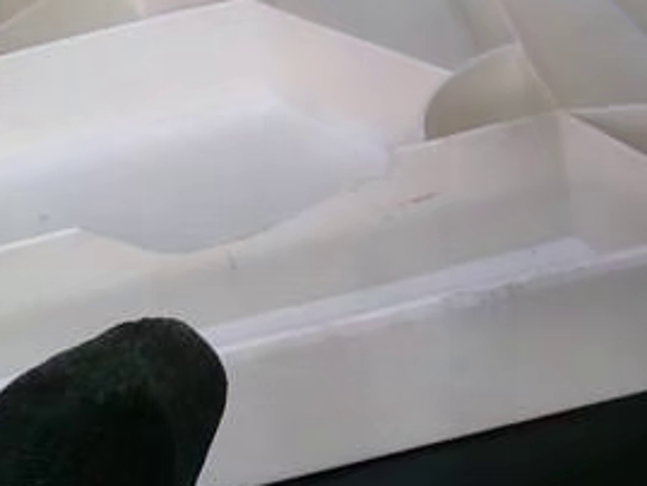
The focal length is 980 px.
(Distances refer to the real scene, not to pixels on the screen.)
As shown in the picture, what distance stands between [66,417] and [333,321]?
0.11 m

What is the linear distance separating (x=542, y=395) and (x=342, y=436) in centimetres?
4.1

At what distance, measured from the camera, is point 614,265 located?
173mm

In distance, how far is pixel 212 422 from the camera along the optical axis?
101mm

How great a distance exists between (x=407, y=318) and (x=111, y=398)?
10.5cm

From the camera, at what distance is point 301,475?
205mm

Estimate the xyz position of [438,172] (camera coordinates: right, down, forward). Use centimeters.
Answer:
(2.1, -1.3, 18.1)

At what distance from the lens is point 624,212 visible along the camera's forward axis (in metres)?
0.18

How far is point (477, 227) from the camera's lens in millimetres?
187

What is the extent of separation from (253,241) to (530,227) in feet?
0.17

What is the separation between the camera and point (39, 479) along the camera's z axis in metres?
0.07

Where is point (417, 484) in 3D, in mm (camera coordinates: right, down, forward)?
(19, 49, 200)

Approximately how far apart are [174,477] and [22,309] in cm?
11.2

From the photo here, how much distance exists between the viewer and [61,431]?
0.08 m

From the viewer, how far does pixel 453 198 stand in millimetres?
184

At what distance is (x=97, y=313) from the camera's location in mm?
192

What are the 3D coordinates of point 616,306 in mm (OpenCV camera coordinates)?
(55, 12, 179)

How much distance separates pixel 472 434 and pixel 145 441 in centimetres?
12.9
